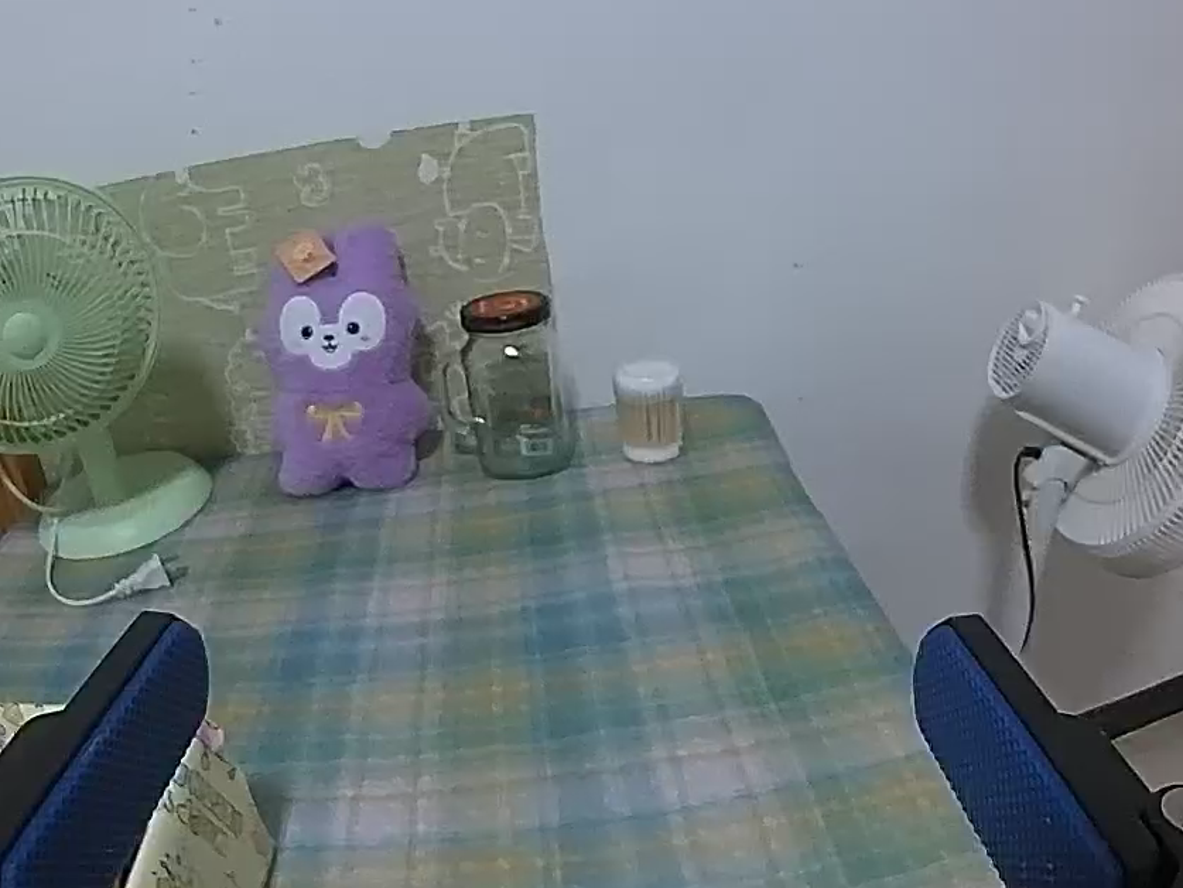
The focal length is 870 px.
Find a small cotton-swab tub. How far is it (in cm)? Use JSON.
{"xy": [652, 415], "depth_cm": 69.7}
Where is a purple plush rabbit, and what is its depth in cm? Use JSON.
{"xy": [344, 365], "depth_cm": 69.2}
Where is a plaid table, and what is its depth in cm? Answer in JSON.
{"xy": [567, 676], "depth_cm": 48.0}
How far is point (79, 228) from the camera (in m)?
0.56
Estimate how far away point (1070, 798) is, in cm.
6.8
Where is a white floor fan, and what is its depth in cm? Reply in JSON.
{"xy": [1146, 422], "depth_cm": 63.9}
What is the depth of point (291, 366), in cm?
69.9
